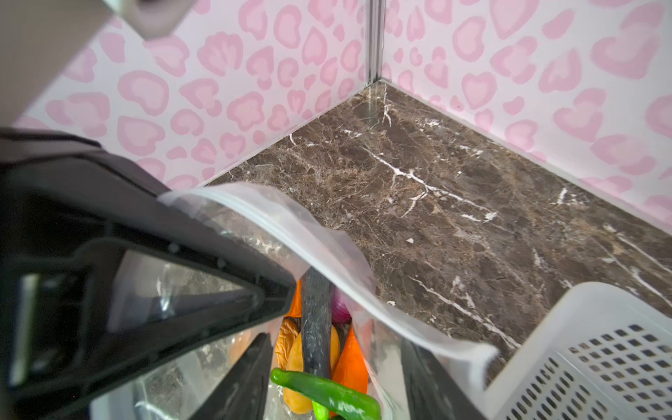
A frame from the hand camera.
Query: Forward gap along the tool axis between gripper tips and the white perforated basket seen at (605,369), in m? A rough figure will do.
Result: 0.08 m forward.
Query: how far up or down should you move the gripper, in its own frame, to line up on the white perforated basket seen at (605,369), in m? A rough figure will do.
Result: Move 0.16 m down.
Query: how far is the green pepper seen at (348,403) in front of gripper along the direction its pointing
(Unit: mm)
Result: 46 mm in the pointing direction.
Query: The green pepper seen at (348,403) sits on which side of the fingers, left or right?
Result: That's right.
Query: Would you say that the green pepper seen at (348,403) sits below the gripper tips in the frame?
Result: Yes.
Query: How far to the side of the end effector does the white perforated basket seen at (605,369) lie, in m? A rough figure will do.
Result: Something like 0.28 m right.
